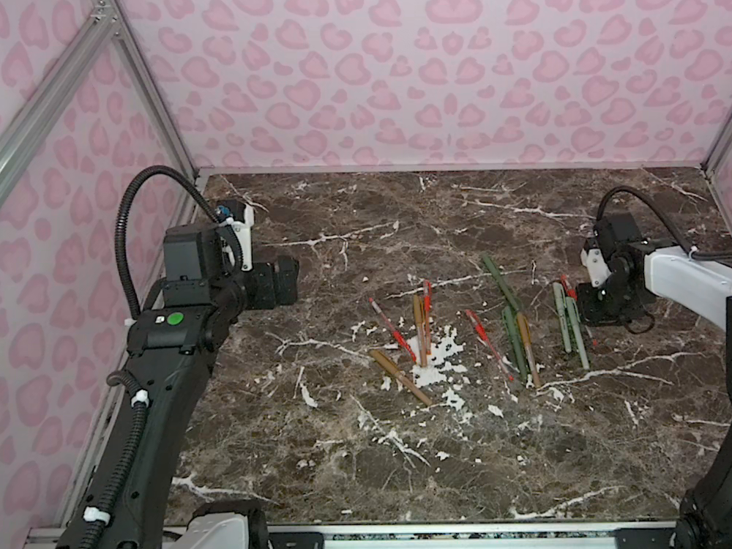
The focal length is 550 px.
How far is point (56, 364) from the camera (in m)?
0.84
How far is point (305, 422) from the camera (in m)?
0.88
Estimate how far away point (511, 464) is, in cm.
83.5
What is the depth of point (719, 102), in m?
1.15
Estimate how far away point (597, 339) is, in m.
0.96
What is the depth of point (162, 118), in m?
1.12
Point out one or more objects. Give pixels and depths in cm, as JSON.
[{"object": "gold pen thin", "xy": [523, 318], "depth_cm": 98.6}, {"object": "dark green pen long", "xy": [484, 255], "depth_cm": 107.0}, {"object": "dark green pen short", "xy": [510, 322], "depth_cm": 97.4}, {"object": "gold pen", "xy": [387, 364], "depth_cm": 93.2}, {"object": "gold pen", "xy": [419, 304], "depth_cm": 100.4}, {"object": "aluminium frame diagonal", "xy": [47, 95], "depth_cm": 78.7}]
